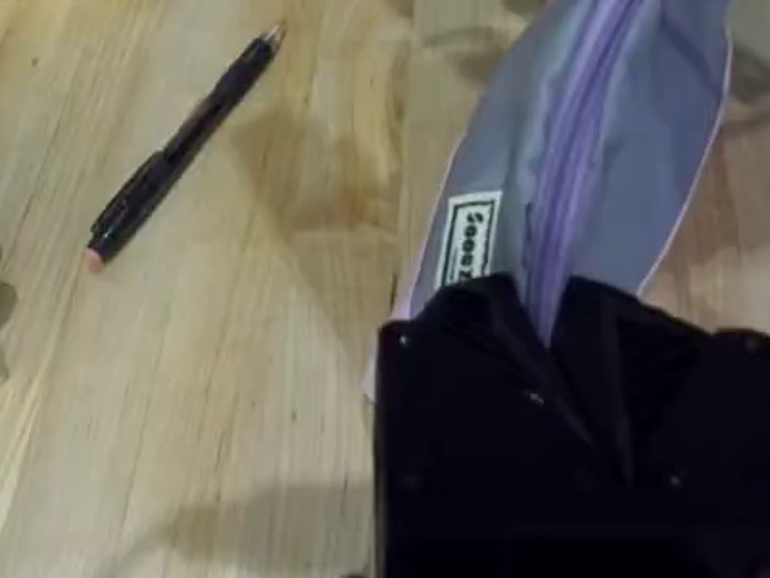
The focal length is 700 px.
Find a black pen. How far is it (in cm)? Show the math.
Pixel: (143, 192)
Endpoints: (87, 261), (277, 25)
Size in the image = √((277 - 87)² + (261 - 25)²) = 303 px
Real size ≈ 14.6 cm
Distance from the camera = focal length × real size / size in the image = 700 × 14.6 / 303 = 33.7 cm
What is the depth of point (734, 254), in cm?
27.5
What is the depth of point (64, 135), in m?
0.336
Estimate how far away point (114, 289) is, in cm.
29.7
